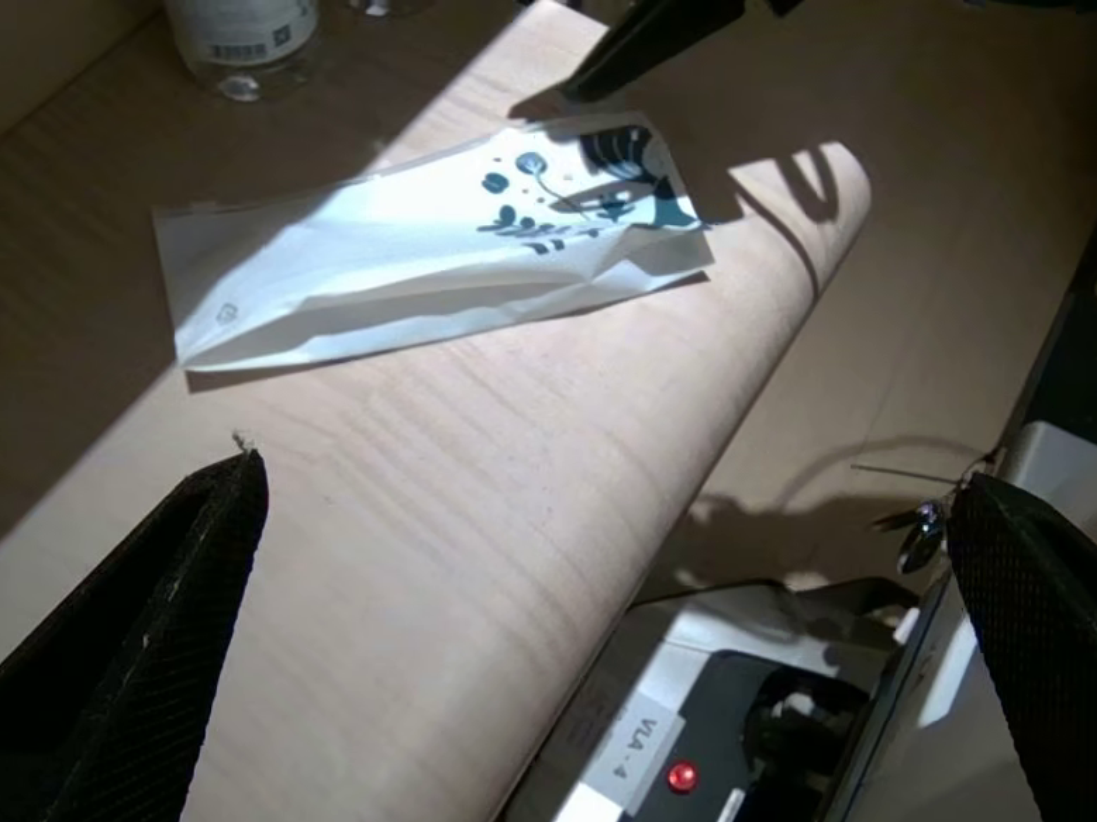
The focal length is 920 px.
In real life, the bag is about twenty-five centimetres long.
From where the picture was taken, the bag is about forty-two centimetres away.
